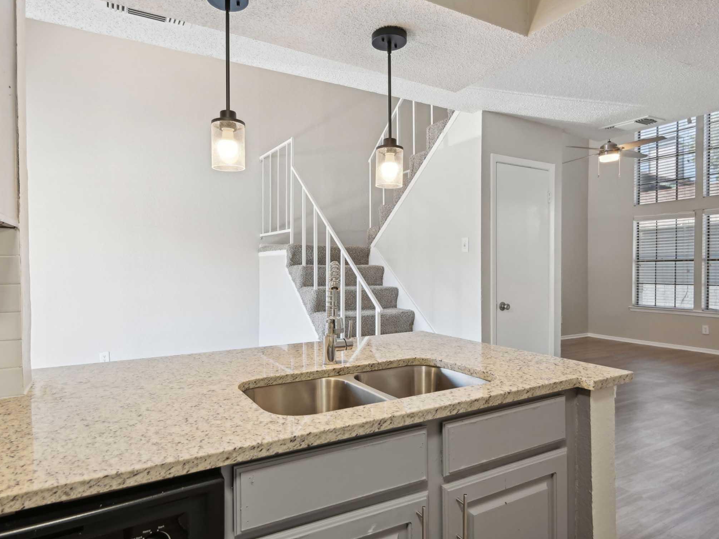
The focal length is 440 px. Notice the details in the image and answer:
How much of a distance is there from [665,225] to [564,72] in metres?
5.59

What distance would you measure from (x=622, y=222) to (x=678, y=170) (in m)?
1.08

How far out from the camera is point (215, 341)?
454 cm

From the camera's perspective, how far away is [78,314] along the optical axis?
394 centimetres

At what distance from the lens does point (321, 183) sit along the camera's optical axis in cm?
514

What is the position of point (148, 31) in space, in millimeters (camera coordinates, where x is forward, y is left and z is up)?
(2126, 1032, 1161)

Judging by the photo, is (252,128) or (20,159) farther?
(252,128)

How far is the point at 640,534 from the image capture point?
7.15 feet

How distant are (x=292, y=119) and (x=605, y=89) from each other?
3.14 meters

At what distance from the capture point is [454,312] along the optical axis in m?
3.73

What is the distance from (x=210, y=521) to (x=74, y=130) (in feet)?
13.6

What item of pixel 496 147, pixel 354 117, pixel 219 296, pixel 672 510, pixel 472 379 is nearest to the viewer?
pixel 472 379

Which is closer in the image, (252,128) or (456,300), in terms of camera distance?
(456,300)

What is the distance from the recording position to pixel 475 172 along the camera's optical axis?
3.55 meters

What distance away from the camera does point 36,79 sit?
375 cm

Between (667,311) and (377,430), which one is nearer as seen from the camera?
(377,430)

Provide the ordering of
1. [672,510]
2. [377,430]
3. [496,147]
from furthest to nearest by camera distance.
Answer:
[496,147] > [672,510] > [377,430]

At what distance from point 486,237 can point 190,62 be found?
3.36 m

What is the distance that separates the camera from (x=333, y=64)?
2.57 meters

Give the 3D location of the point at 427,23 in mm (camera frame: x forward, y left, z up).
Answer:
(1598, -242, 887)

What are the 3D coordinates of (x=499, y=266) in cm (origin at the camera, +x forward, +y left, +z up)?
(364, -113, 3)

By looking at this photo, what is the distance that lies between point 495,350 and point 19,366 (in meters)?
1.68

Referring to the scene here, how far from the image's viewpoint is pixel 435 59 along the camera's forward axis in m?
1.90
